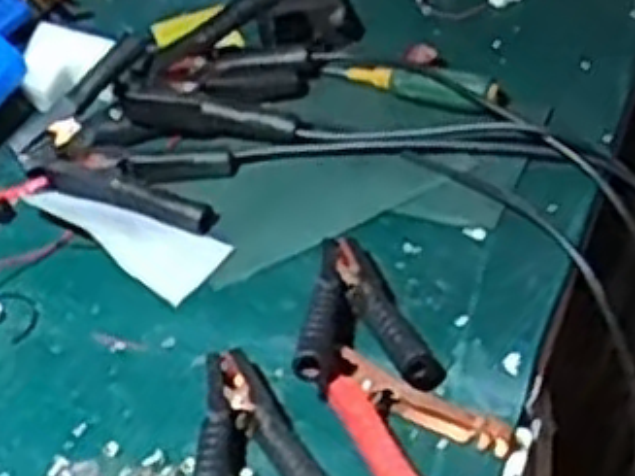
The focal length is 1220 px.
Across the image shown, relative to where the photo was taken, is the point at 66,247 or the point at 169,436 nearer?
the point at 169,436

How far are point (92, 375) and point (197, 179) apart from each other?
0.622ft

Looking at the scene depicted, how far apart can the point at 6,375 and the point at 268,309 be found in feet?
0.598

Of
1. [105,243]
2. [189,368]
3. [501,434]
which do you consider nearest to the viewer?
[501,434]

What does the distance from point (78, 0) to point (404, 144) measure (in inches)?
15.20

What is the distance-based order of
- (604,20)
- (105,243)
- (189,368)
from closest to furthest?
(189,368)
(105,243)
(604,20)

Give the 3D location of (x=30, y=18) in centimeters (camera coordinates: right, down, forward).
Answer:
(-26.0, -19.8, 113.4)

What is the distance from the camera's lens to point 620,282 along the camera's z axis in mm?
939

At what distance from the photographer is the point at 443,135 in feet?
3.167

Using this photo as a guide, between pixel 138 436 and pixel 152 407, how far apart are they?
26 mm

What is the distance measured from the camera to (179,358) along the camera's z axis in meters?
0.825

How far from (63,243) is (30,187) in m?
0.060

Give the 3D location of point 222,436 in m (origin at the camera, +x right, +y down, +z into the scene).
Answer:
(-0.057, 0.119, 0.733)

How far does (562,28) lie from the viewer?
106.6 centimetres

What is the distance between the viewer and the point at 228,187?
937 mm

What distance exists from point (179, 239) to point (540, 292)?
0.862ft

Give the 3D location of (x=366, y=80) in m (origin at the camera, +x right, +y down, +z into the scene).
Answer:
(0.041, -0.130, 1.020)

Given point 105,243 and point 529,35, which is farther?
point 529,35

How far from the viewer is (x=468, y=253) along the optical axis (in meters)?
0.872

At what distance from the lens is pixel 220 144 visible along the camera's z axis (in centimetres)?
96.3

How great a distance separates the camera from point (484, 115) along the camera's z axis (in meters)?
0.964

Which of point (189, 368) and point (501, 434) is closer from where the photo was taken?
point (501, 434)

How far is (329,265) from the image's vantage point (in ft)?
2.711
